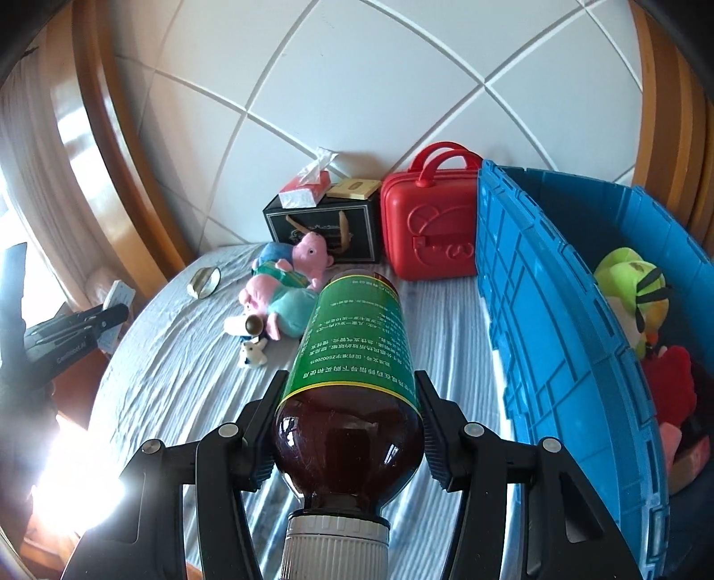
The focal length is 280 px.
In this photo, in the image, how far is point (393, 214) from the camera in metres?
0.511

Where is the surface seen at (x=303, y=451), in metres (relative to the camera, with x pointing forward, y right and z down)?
(0.075, -0.015, 0.045)

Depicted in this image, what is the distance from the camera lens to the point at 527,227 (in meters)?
0.251

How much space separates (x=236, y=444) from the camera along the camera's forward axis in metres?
0.072

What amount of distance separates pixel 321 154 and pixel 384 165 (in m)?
0.165

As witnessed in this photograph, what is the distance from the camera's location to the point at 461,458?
6.8cm

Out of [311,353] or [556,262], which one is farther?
[556,262]

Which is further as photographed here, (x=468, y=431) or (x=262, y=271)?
(x=262, y=271)

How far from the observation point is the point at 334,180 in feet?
2.242

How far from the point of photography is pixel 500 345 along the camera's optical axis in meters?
0.354

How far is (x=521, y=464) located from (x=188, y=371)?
668 millimetres

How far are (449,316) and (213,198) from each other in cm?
81.8

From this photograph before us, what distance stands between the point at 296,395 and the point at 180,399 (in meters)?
0.583

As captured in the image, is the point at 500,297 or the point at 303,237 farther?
the point at 303,237

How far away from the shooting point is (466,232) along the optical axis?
513 millimetres

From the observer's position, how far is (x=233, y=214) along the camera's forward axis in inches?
33.02

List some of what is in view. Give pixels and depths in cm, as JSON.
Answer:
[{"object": "ribbed blue plastic crate", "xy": [549, 321], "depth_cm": 20.7}]

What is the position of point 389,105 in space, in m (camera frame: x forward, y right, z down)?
(0.509, 0.087, -0.458)
